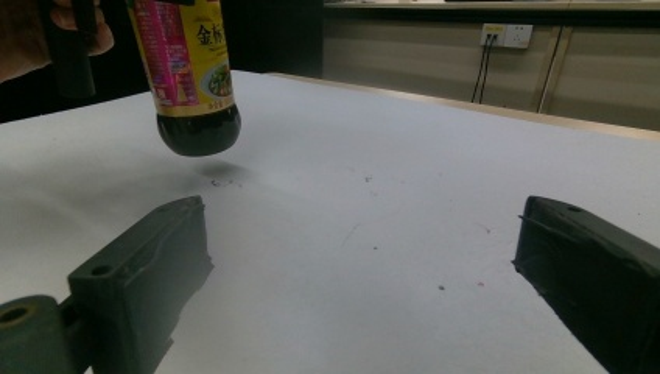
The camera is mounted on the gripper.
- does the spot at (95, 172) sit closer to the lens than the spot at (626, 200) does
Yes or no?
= No.
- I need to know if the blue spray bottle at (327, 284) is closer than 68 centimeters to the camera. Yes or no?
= Blue spray bottle not found.
